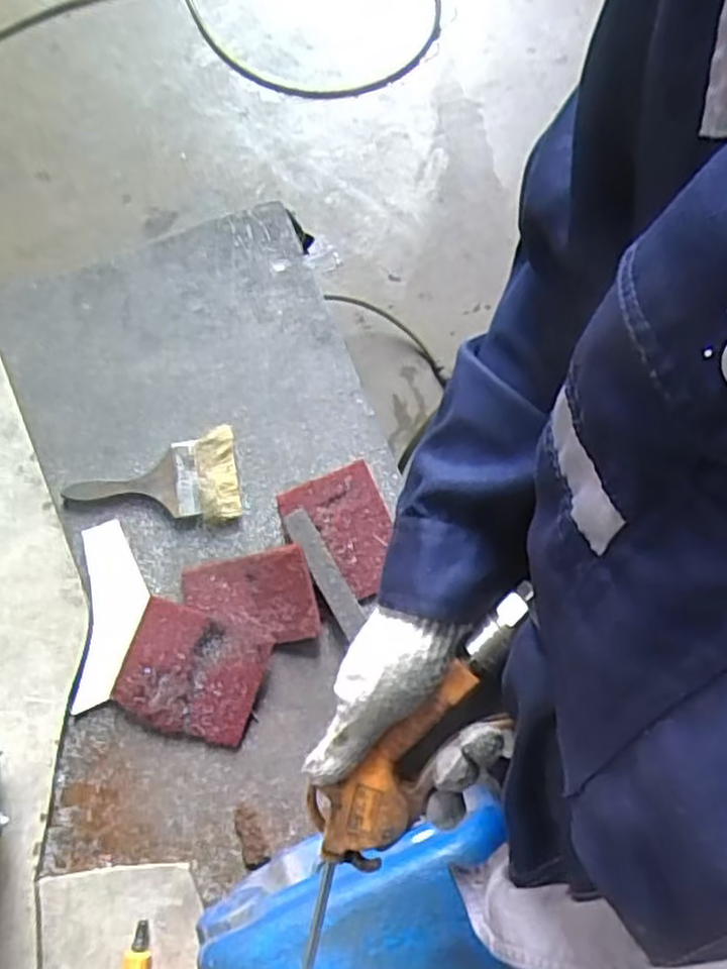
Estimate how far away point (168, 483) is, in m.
0.875
